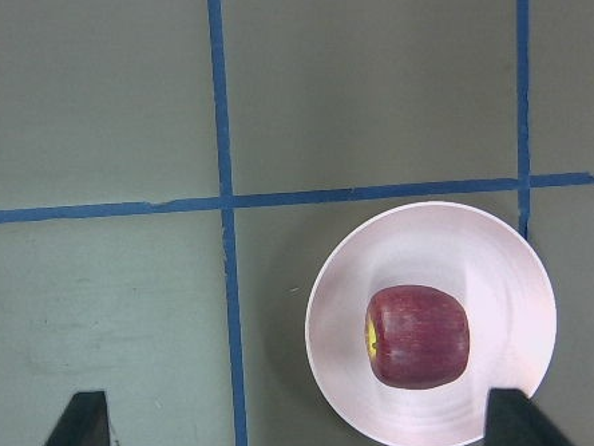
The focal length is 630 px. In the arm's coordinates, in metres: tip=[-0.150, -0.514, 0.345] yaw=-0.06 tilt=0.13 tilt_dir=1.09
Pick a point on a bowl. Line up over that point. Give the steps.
Bowl: pixel (451, 248)
Spot straight below the gripper: (251, 265)
Offset right in the image ~ 0.159 m
Offset up in the image ~ 0.013 m
Image right, in the arm's axes = (cos(yaw), sin(yaw)) = (cos(-0.06), sin(-0.06)) = (0.998, -0.060)
Image up, in the arm's axes = (-sin(yaw), cos(yaw)) = (0.060, 0.998)
Move = offset right * image right + offset up * image up = 0.159 * (0.998, -0.060) + 0.013 * (0.060, 0.998) = (0.159, 0.003) m
Target = tip + move = (-0.150, -0.514) + (0.159, 0.003) = (0.009, -0.511) m
Distance to move = sqrt(0.159**2 + 0.003**2) = 0.159 m
Lined up before the move (within 0.02 m)? 0.159 >= 0.02, so no
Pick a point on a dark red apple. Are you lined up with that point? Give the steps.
Dark red apple: pixel (416, 326)
Spot straight below the gripper: (251, 265)
Offset right in the image ~ 0.111 m
Offset up in the image ~ -0.035 m
Image right, in the arm's axes = (cos(yaw), sin(yaw)) = (cos(-0.06), sin(-0.06)) = (0.998, -0.060)
Image up, in the arm's axes = (-sin(yaw), cos(yaw)) = (0.060, 0.998)
Move = offset right * image right + offset up * image up = 0.111 * (0.998, -0.060) + (-0.035) * (0.060, 0.998) = (0.109, -0.042) m
Target = tip + move = (-0.150, -0.514) + (0.109, -0.042) = (-0.041, -0.556) m
Distance to move = sqrt(0.109**2 + (-0.042)**2) = 0.117 m
Lined up (within 0.02 m)? 0.117 >= 0.02, so no
